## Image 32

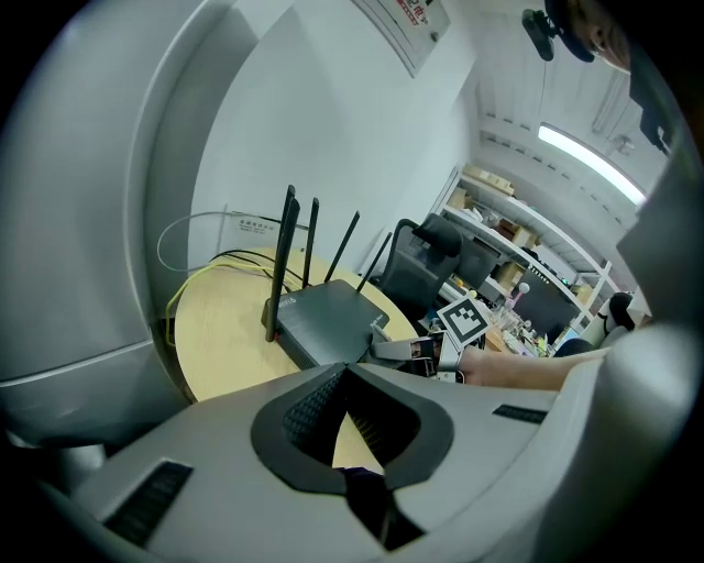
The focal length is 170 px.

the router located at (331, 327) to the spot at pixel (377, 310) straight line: 16.1 centimetres
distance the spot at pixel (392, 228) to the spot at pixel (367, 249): 23.3 centimetres
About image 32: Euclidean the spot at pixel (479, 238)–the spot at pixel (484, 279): 103.8 centimetres
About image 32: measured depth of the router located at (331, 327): 28.4 centimetres
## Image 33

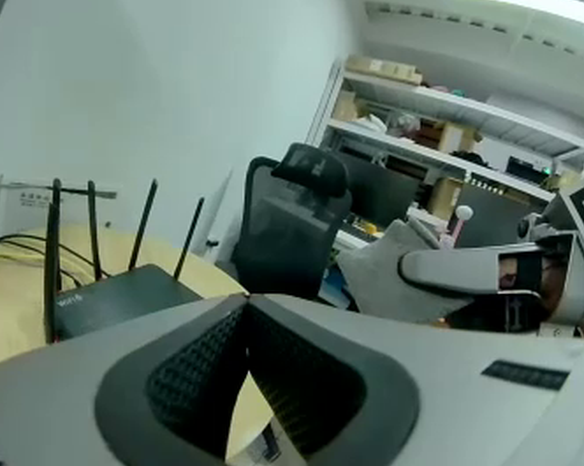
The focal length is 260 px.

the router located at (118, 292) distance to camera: 40.5 centimetres
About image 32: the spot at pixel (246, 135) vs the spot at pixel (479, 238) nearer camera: the spot at pixel (246, 135)
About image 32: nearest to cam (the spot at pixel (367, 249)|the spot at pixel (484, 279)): the spot at pixel (367, 249)
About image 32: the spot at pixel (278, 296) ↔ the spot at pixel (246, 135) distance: 44.0 centimetres
